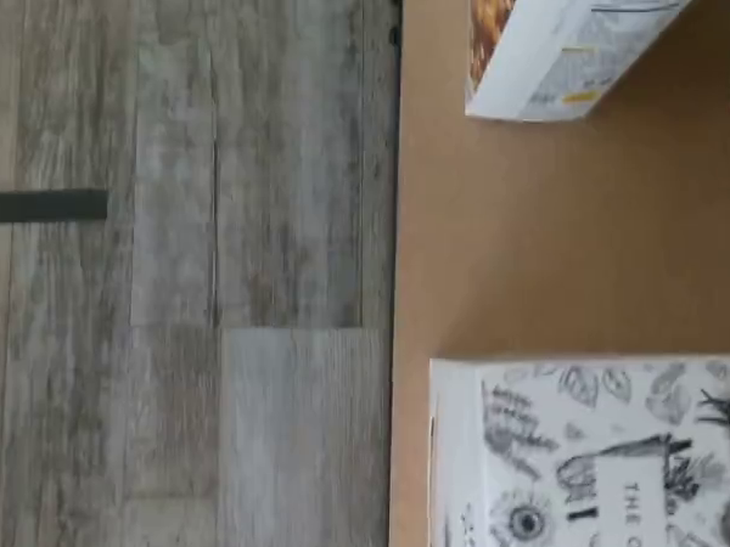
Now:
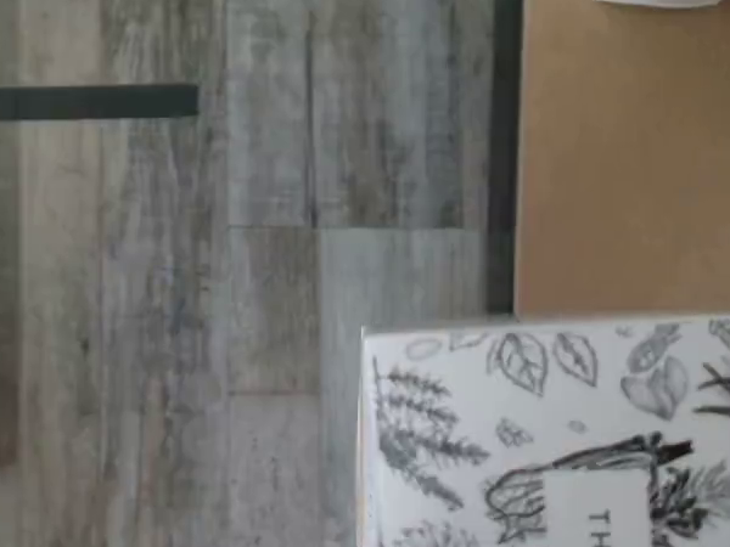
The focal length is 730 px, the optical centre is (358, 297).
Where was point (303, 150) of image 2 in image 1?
[207, 252]
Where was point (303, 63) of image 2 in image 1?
[209, 170]
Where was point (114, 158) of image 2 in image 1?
[24, 260]
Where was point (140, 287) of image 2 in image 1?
[41, 386]
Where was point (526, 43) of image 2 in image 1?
[398, 155]
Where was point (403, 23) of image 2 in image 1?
[305, 133]
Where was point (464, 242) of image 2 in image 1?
[363, 341]
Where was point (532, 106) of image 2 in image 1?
[405, 214]
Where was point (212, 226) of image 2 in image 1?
[115, 326]
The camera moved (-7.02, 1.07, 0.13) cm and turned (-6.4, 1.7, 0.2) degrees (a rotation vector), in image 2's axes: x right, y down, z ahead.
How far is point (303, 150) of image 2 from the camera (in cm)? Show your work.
Match in image 1: (207, 252)
Lens distortion: small
Without the rotation = (207, 252) rotated by (6.4, -1.7, -0.2) degrees = (182, 169)
Shift in x = 182 − 303 = -121 px
Pixels from centre = 182 − 358 = -176 px
Depth = (focal length × move right − pixels from centre × move ahead) ÷ shift = (730 × (-7.02) − (-176) × 0.13) ÷ (-121) = (-5124.6 − (-22.88)) ÷ (-121) = -5101.72 ÷ (-121) = 42.2 cm
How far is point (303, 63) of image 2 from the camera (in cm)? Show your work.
Match in image 1: (209, 170)
Lens distortion: small
Without the rotation = (209, 170) rotated by (6.4, -1.7, -0.2) degrees = (181, 83)
Shift in x = 181 − 303 = -122 px
Pixels from centre = 181 − 358 = -177 px
Depth = (focal length × move right − pixels from centre × move ahead) ÷ shift = (730 × (-7.02) − (-177) × 0.13) ÷ (-122) = (-5124.6 − (-23.01)) ÷ (-122) = -5101.59 ÷ (-122) = 41.8 cm
